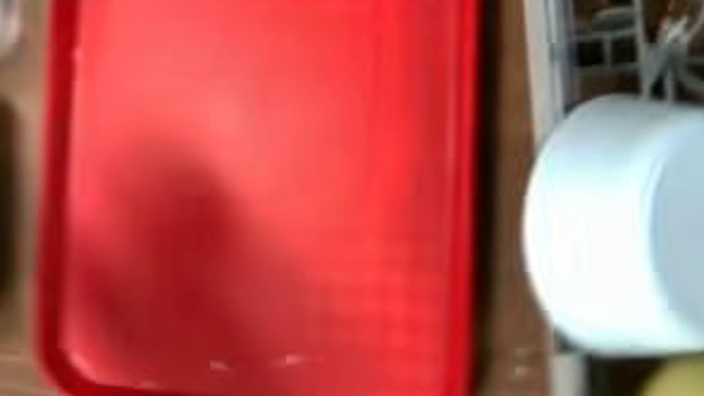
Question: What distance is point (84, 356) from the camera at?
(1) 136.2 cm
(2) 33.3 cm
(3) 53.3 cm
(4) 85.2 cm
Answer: 3

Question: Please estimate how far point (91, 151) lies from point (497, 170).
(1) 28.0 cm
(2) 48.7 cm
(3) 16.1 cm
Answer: 1

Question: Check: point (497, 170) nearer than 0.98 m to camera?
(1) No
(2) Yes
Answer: 2

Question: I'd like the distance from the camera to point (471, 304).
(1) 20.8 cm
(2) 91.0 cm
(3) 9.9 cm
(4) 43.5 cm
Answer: 4

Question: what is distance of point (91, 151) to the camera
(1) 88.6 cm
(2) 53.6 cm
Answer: 2

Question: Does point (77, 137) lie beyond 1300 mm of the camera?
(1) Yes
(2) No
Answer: 2

